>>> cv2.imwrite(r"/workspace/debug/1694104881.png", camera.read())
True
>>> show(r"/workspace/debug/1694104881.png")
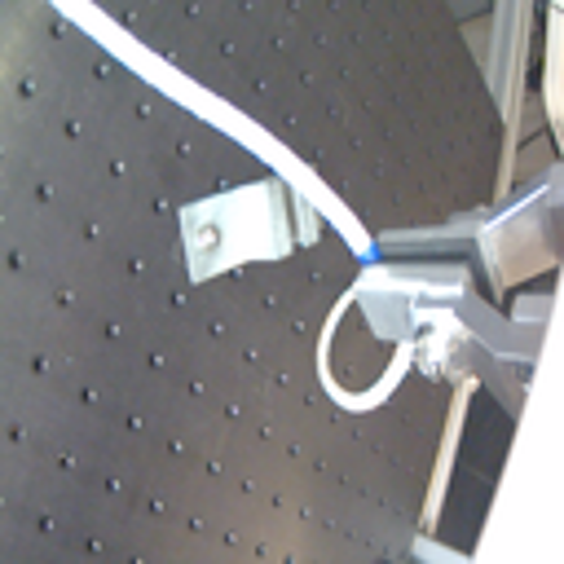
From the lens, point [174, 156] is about 0.214 metres away.
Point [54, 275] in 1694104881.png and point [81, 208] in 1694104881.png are 0.024 metres apart.
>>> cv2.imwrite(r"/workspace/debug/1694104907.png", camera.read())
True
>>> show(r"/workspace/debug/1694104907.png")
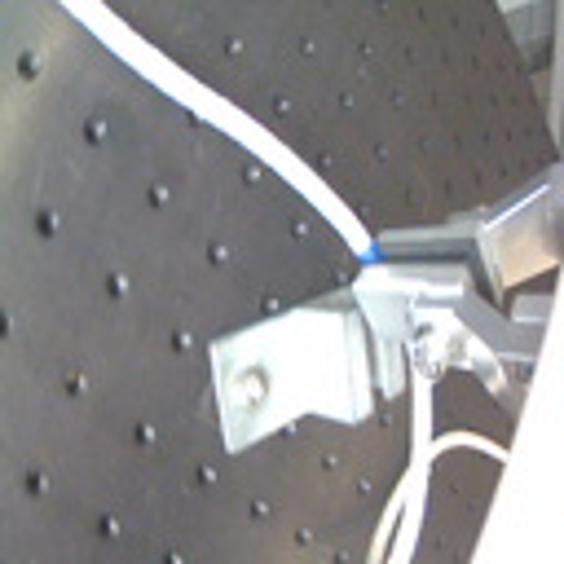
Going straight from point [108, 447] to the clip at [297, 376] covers 0.069 metres.
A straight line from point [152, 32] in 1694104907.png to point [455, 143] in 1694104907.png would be 0.174 metres long.
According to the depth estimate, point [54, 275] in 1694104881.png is 0.181 metres from the camera.
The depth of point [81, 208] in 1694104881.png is 0.188 metres.
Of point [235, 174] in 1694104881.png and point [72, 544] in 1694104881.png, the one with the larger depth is point [235, 174] in 1694104881.png.
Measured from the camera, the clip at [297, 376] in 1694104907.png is 0.164 metres away.
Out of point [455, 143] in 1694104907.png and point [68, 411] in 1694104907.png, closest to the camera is point [68, 411] in 1694104907.png.
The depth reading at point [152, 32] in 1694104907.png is 0.136 metres.
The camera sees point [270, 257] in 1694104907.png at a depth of 0.162 metres.
